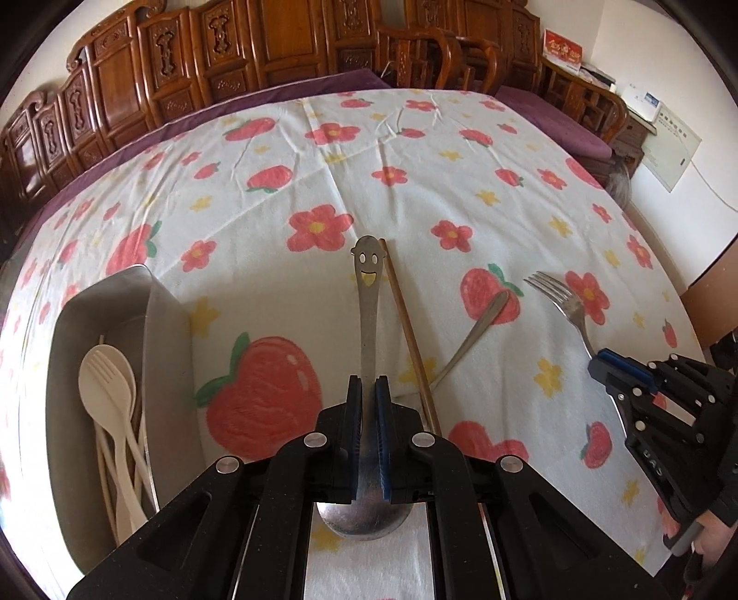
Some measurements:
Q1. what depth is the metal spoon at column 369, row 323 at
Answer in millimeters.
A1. Roughly 129 mm from the viewpoint.

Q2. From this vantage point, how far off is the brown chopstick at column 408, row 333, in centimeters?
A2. 18.0 cm from the camera.

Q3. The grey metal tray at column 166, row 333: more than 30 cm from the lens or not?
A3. No.

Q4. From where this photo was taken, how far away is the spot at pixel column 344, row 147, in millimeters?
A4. About 287 mm.

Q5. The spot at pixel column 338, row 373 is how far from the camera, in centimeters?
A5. Around 16.7 cm.

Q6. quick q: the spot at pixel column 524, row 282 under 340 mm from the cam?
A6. Yes.

